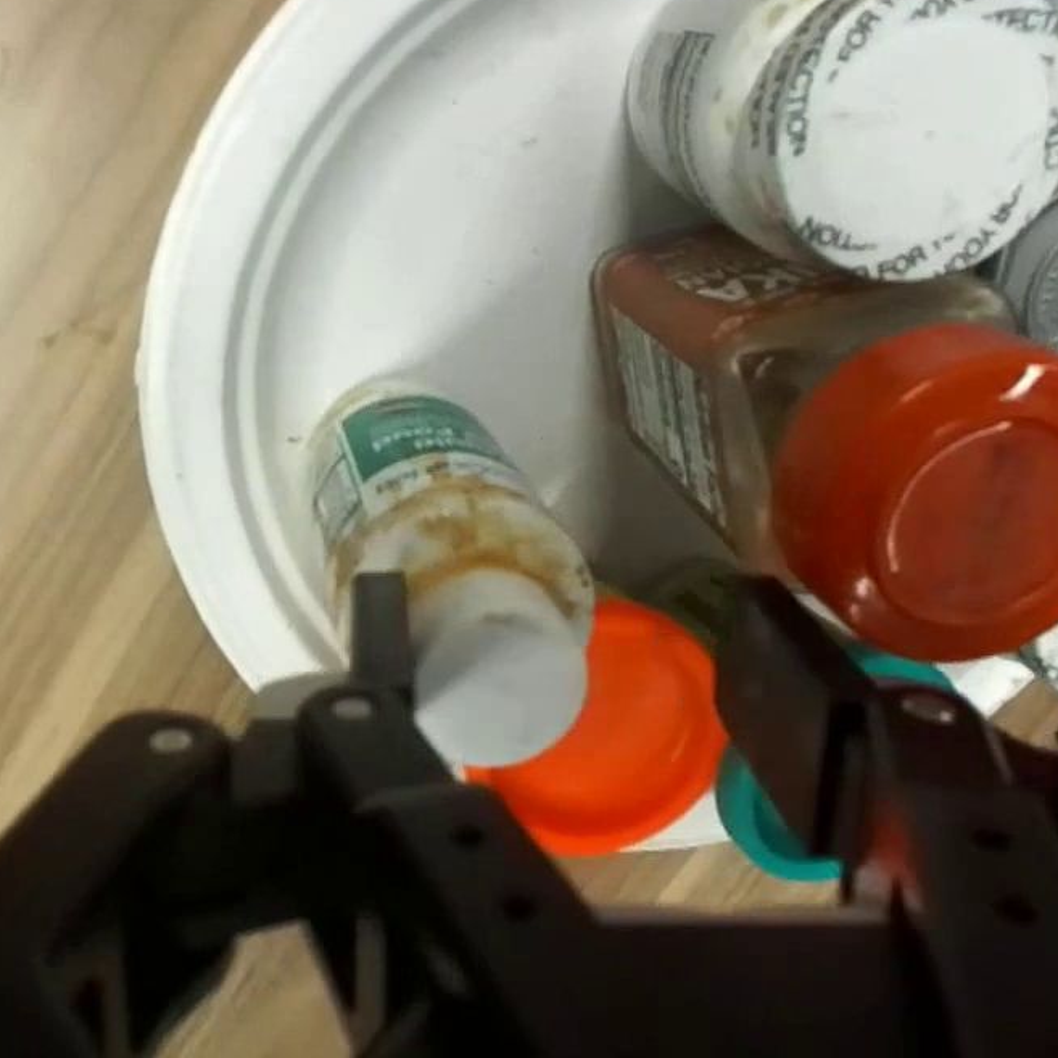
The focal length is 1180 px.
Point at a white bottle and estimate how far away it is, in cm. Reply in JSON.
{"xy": [424, 504], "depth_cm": 18.4}
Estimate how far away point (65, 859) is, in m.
0.10
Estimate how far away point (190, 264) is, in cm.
22.0
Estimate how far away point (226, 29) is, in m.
0.22
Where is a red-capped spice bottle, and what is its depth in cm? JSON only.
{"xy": [904, 456], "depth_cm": 14.6}
